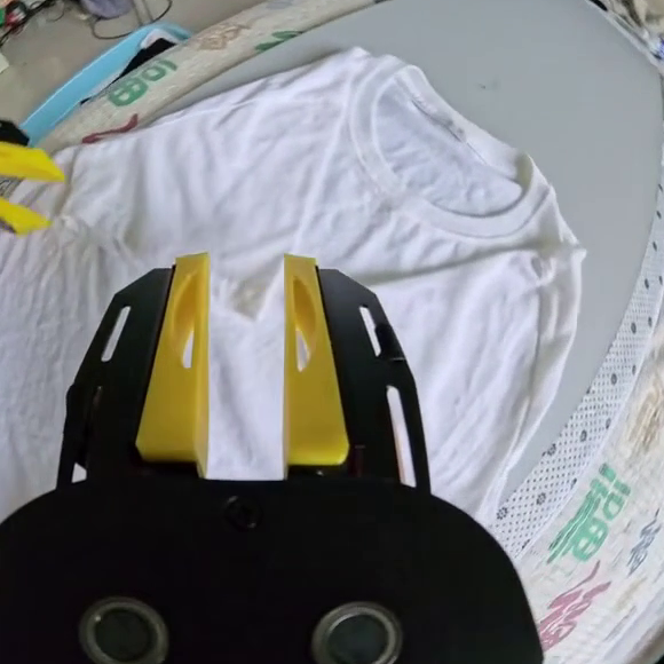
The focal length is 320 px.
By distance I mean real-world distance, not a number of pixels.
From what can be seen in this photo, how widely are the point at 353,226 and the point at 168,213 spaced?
0.192 metres

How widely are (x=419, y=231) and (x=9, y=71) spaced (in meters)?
2.539

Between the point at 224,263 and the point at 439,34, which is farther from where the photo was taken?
the point at 439,34

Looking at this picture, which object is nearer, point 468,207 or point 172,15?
point 468,207

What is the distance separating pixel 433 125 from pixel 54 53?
221.3 centimetres

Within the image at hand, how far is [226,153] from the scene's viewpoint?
0.992 ft

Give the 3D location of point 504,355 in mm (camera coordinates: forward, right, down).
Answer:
(307, 171, 28)

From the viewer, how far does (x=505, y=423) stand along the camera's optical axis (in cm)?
30.0

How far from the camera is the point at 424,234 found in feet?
1.032

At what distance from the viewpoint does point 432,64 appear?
0.367 meters

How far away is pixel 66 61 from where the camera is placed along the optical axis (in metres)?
0.902

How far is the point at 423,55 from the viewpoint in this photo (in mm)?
367

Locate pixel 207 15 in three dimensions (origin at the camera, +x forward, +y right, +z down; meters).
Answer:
(1.051, -0.544, -1.633)

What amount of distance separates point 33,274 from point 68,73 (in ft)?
5.635

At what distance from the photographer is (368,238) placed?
30.9 centimetres

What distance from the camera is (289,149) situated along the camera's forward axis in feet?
1.024

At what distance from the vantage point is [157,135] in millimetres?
293

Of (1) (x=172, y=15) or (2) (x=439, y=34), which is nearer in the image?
(2) (x=439, y=34)

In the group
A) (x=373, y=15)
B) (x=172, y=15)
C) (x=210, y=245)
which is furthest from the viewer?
(x=172, y=15)

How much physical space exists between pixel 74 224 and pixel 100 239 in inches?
1.71

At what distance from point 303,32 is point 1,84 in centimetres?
220.3

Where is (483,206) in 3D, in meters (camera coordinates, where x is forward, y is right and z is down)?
(0.331, 0.176, -0.128)

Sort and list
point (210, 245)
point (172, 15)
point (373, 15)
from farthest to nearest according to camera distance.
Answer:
point (172, 15) > point (373, 15) > point (210, 245)
